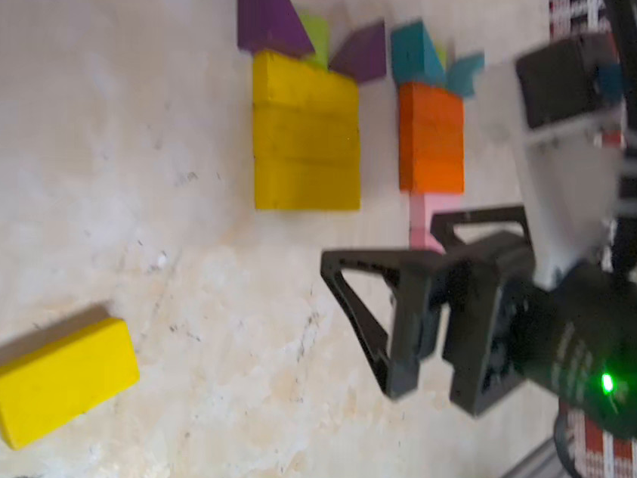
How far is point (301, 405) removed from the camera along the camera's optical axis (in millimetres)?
342

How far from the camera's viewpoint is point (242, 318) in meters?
0.30

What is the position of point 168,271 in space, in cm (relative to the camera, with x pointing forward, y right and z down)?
(26.6, -8.1, 1.6)

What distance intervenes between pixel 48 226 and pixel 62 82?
0.06 meters

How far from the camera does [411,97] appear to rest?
431 mm

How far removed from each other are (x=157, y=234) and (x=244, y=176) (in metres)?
0.07

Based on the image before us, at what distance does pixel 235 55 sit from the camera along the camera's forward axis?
11.94 inches

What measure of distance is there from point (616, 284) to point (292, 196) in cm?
17.6

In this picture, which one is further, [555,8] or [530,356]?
[555,8]

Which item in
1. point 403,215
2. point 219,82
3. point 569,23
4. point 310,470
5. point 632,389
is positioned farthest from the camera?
point 569,23

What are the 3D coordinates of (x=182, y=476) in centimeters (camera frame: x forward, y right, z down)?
(27.1, -7.5, 12.0)

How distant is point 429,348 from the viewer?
0.23 m

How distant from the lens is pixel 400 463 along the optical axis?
16.86 inches

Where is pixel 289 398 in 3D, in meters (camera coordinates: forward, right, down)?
(0.333, -0.021, 0.097)

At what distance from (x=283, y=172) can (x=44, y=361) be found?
169mm

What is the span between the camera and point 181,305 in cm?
27.2

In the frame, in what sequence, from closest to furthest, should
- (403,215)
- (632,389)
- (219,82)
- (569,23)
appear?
1. (632,389)
2. (219,82)
3. (403,215)
4. (569,23)

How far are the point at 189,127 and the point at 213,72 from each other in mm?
36

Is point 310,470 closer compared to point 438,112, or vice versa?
point 310,470

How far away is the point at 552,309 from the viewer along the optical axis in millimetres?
225

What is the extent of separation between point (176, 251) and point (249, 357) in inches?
3.14

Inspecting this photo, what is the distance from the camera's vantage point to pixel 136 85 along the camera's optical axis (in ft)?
0.83

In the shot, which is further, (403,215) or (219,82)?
(403,215)
